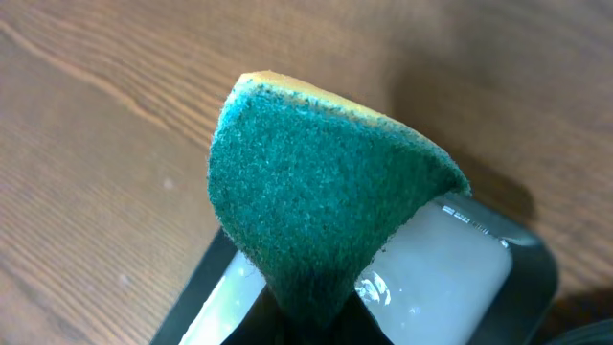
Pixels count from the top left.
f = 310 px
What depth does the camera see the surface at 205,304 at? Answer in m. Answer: 0.248
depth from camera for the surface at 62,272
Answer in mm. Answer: 277
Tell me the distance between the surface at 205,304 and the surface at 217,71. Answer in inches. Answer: 7.7
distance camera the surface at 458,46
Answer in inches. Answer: 9.3
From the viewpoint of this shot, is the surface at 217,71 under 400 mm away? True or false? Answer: true
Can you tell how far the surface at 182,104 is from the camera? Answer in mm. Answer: 274
